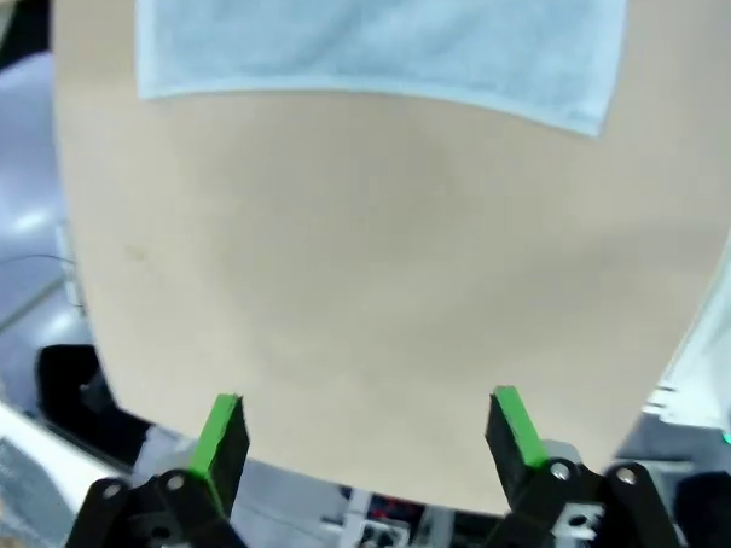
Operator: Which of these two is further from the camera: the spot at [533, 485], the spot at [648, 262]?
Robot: The spot at [648, 262].
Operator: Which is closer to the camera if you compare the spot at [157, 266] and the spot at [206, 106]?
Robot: The spot at [206, 106] is closer.
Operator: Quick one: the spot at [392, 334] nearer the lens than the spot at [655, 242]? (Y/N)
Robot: N
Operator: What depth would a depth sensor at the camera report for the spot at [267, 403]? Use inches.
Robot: Maybe 16.9 in.
